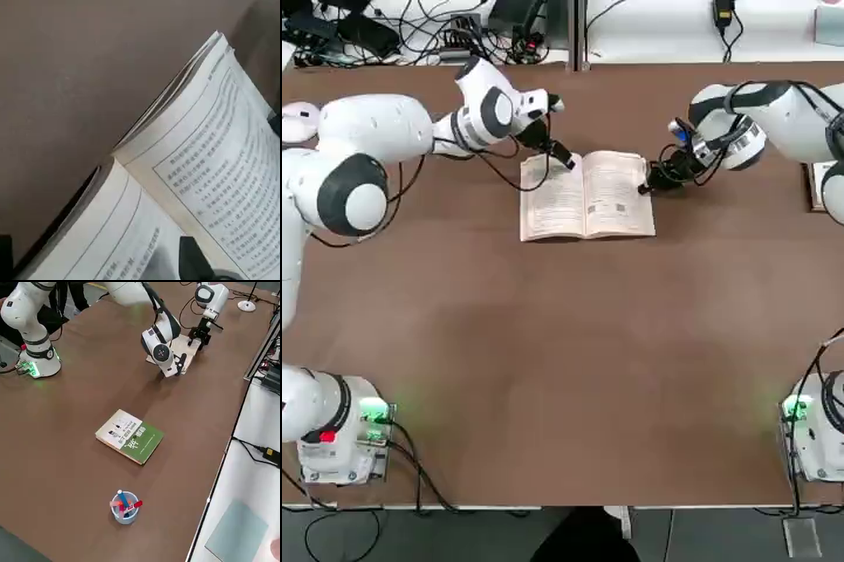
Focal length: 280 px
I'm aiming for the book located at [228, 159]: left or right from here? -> Pretty sure it's right.
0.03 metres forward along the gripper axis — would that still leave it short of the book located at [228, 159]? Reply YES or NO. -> YES.
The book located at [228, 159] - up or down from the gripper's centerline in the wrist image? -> It has to go up to point at the book located at [228, 159].
